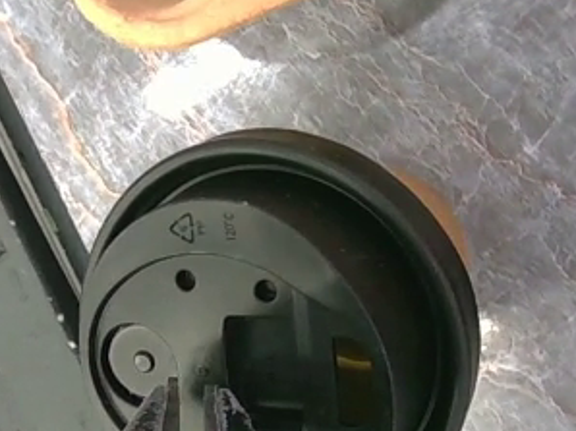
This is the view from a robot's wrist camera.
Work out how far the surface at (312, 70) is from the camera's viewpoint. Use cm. 24.3cm from the camera.
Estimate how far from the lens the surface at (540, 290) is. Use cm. The surface at (540, 290) sits about 22.8cm away.
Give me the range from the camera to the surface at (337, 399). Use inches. It's roughly 5.4in from the lens.
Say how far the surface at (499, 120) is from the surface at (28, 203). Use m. The distance is about 0.178m.
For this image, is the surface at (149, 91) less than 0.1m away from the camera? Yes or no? No.
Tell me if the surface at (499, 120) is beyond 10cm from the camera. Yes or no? Yes.
